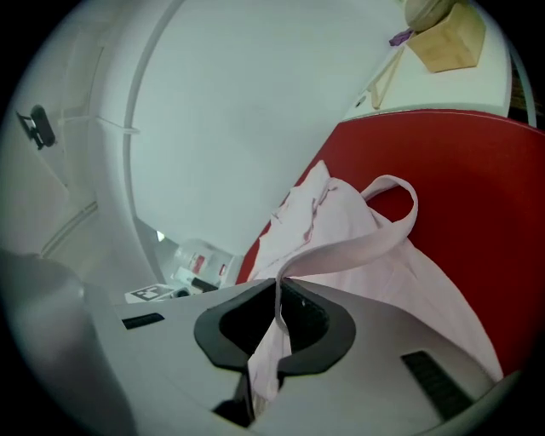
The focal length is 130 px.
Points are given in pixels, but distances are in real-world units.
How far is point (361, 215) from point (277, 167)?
0.59 meters

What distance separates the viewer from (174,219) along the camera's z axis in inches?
38.81

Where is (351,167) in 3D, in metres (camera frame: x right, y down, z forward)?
(0.171, -0.115, 0.266)

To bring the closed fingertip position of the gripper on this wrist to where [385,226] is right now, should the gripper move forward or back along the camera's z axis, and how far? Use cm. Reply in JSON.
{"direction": "forward", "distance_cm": 2.2}

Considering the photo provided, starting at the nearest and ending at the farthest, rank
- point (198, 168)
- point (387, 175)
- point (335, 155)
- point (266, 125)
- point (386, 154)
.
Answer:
point (387, 175), point (386, 154), point (335, 155), point (266, 125), point (198, 168)

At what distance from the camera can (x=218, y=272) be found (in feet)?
3.17

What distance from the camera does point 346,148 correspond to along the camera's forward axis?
0.33m

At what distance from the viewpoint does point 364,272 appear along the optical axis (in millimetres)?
135

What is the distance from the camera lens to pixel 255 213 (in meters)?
0.86

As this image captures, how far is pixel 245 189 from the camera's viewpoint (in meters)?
0.77

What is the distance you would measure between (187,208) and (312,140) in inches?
39.27

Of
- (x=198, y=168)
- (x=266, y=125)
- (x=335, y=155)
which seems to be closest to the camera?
(x=335, y=155)

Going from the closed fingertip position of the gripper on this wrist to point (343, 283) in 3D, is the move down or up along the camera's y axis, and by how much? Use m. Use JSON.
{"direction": "down", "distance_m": 0.037}

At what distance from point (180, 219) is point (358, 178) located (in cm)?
126.6

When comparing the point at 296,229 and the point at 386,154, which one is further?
the point at 296,229

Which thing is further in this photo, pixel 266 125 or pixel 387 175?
pixel 266 125

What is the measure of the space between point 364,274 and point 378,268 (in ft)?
0.06

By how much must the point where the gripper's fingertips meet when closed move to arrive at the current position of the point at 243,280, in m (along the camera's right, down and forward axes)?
(-0.190, 0.318, 0.577)

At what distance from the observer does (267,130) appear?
57.5 centimetres

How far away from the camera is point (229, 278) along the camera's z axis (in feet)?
2.98

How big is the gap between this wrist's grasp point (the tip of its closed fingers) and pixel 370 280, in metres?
0.11

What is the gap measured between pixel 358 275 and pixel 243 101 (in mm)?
789

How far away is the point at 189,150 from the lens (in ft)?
2.14

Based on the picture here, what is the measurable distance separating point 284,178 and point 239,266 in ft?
2.65

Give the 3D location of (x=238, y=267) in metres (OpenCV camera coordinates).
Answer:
(-0.332, 0.435, 1.018)

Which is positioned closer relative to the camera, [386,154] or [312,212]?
[386,154]

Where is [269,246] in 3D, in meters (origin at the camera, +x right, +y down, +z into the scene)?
(-0.034, 0.121, 0.507)
